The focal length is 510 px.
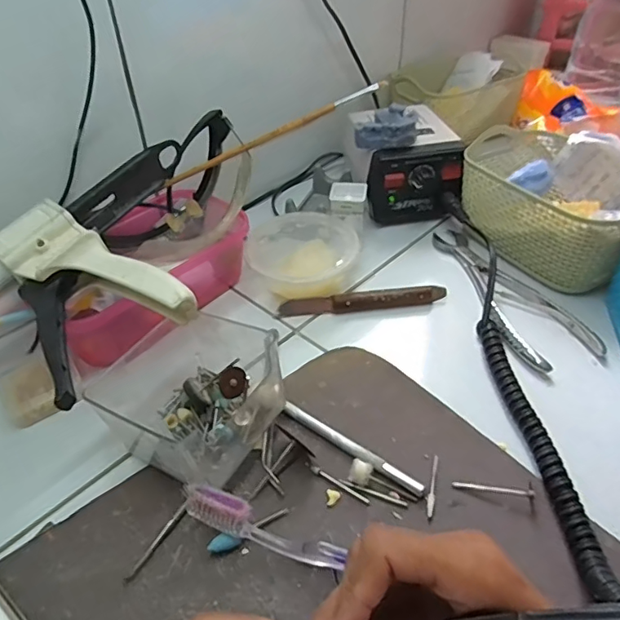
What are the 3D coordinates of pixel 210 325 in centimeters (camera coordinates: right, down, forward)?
(-7.2, 1.1, 36.6)

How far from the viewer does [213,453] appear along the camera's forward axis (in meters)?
0.331

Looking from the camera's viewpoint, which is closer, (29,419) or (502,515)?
(502,515)

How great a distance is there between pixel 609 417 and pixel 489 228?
0.651ft

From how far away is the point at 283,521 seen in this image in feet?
1.035

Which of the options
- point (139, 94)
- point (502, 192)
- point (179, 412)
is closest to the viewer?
point (179, 412)

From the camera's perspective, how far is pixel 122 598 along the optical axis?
28.5cm

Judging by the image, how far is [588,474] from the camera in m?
0.331

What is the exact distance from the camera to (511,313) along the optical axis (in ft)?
1.481

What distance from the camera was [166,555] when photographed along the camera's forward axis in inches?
11.89

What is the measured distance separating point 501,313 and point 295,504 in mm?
233

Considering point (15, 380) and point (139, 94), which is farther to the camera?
point (139, 94)

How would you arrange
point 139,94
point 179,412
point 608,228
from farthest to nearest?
point 139,94, point 608,228, point 179,412

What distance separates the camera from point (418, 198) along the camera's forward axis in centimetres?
52.6

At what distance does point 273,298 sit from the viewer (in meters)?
0.463

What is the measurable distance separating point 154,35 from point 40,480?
0.462 m

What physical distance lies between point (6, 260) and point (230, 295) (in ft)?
0.634

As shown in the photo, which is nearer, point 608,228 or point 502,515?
point 502,515

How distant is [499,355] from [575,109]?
1.344 feet

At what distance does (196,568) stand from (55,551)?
8.6 centimetres

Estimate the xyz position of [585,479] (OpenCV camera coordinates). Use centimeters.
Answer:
(17.0, 10.4, 32.9)

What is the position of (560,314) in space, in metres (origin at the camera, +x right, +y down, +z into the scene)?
(0.209, 0.003, 0.437)

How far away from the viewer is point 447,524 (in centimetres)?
31.3
